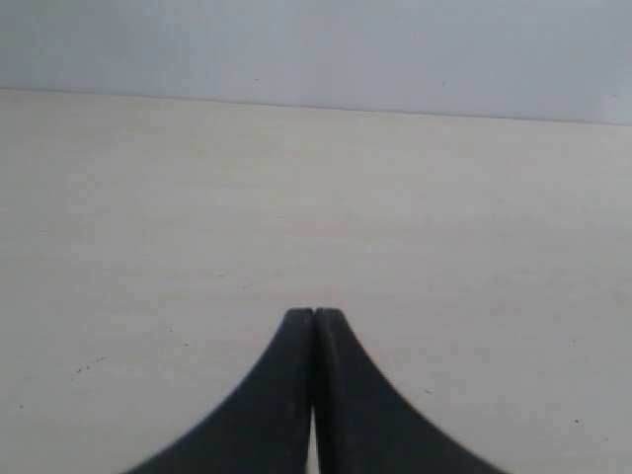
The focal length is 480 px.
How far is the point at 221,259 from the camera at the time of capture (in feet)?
1.311

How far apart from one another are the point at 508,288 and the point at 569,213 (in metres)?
0.157

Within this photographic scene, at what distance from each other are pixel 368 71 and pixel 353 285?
35.1cm

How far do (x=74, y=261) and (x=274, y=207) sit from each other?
0.175 meters

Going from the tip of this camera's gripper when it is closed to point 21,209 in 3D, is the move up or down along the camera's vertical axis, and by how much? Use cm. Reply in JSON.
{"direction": "up", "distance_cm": 3.6}

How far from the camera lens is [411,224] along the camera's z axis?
462mm

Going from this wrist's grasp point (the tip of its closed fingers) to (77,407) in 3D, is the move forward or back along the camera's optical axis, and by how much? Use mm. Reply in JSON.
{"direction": "forward", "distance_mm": 167}

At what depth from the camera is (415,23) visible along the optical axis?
603 mm

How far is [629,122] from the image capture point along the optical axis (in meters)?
0.708

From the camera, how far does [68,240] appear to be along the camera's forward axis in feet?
1.320

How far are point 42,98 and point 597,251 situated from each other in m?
0.649

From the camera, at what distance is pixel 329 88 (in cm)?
64.7

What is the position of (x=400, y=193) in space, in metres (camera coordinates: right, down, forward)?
(0.090, -0.023, 0.506)

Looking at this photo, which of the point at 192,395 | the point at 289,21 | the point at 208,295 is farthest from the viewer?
the point at 289,21

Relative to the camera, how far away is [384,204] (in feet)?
1.594

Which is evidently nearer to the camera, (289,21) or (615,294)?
(615,294)

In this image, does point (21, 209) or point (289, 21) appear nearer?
point (21, 209)

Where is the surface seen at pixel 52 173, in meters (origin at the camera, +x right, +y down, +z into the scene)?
(-0.255, -0.041, 0.479)

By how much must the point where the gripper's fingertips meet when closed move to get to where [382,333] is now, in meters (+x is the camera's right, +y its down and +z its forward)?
(0.048, 0.053, 0.231)

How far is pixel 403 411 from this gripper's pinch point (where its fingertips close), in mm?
47

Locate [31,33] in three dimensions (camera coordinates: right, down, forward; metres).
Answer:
(-0.336, -0.216, 0.583)

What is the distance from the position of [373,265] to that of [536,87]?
0.420 meters

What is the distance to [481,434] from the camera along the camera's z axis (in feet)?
0.967

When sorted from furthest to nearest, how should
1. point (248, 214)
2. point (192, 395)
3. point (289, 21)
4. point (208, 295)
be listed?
point (289, 21) > point (248, 214) > point (208, 295) > point (192, 395)

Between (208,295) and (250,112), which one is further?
(250,112)

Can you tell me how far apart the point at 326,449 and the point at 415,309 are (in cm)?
29.6

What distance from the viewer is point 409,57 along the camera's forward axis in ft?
2.063
